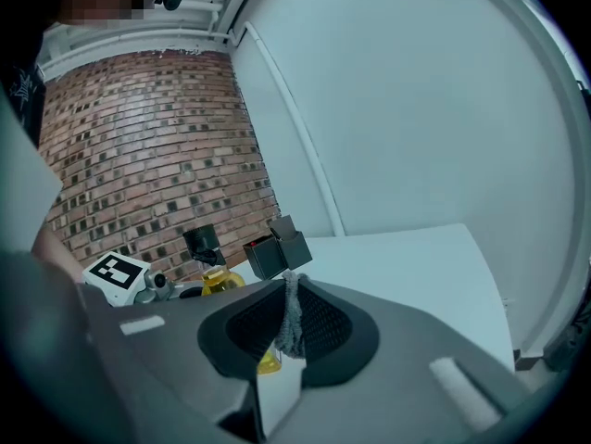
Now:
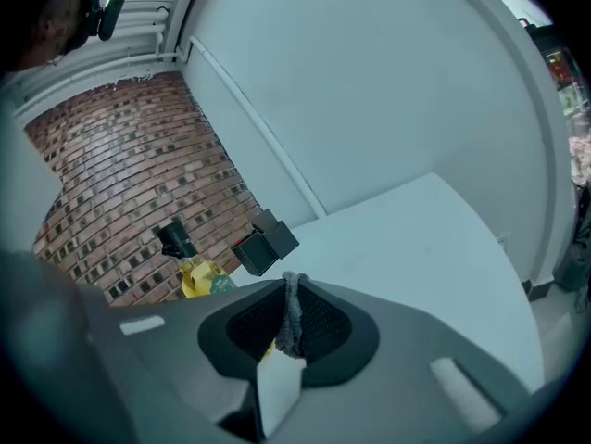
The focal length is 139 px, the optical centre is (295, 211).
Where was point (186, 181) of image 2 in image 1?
[212, 164]
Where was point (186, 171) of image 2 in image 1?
[215, 154]
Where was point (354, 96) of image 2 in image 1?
[405, 125]
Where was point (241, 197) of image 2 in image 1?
[262, 193]
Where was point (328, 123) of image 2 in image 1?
[371, 145]
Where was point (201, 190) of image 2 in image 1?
[225, 177]
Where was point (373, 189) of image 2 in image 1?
[399, 223]
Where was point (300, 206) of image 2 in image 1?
[320, 218]
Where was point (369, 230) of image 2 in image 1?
[389, 268]
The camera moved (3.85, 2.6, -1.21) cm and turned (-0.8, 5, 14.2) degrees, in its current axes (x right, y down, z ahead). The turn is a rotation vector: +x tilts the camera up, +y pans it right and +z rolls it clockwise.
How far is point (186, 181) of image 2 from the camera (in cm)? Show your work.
Same point in image 1: (212, 164)
Lens distortion: too large to triangulate
Depth ≈ 62.6 cm
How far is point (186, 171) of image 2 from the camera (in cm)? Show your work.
Same point in image 1: (215, 154)
Lens distortion: too large to triangulate
Depth ≈ 63.7 cm
